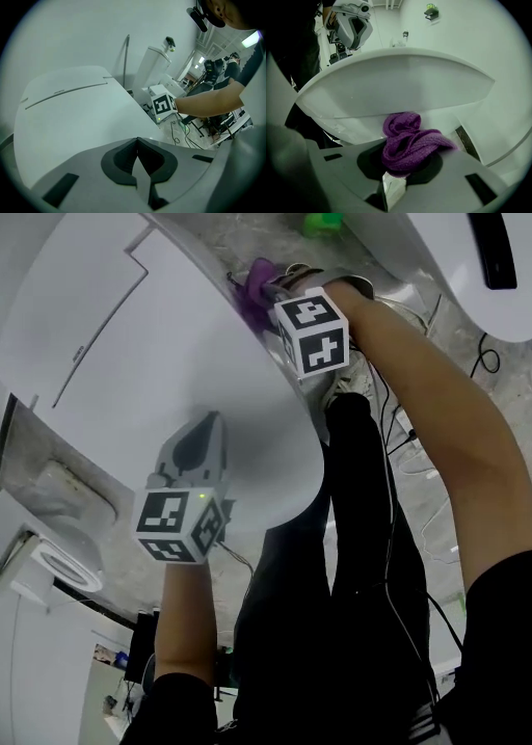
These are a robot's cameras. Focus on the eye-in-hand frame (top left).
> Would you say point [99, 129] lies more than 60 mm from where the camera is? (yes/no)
yes
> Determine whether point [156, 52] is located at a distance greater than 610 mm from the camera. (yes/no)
no
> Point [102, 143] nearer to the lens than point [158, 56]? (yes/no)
yes
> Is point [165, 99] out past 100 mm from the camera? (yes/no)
yes
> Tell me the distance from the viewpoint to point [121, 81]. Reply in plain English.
Estimated at 801 mm.
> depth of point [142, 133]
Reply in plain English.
I'd say 164 mm.
